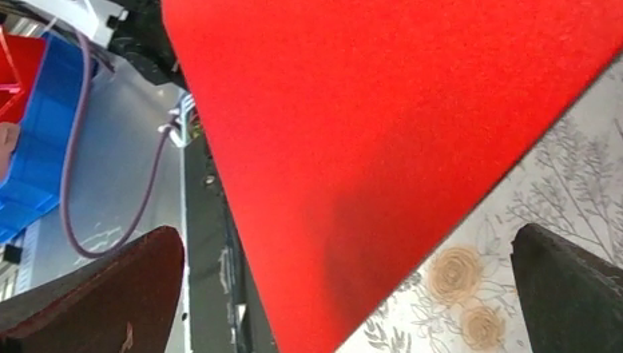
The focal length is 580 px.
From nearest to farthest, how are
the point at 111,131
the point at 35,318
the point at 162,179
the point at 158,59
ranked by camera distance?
the point at 35,318 → the point at 158,59 → the point at 162,179 → the point at 111,131

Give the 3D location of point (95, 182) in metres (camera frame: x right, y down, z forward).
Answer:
(-0.300, 0.008, 0.828)

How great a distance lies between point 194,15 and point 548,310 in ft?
0.690

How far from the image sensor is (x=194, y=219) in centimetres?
61.5

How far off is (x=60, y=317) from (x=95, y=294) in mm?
11

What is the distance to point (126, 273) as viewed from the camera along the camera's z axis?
0.116m

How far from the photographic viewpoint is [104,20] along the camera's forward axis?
0.556m

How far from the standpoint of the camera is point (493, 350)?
1.131 ft

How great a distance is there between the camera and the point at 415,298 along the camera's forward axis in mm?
399

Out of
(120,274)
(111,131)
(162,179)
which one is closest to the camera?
(120,274)

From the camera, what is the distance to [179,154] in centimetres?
69.6

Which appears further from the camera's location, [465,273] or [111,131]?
[111,131]

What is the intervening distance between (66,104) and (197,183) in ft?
1.364

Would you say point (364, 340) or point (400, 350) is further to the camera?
point (364, 340)

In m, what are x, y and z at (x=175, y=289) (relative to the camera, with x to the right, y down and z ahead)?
(-0.033, 0.028, 0.146)

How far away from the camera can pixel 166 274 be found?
0.456 ft

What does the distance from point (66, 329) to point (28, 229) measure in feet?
3.024

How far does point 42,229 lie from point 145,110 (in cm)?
25.3

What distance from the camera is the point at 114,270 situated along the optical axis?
11.1 centimetres

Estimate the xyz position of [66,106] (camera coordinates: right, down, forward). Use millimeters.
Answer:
(-386, -111, 938)

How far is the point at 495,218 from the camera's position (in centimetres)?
37.9

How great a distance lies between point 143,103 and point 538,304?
769 millimetres
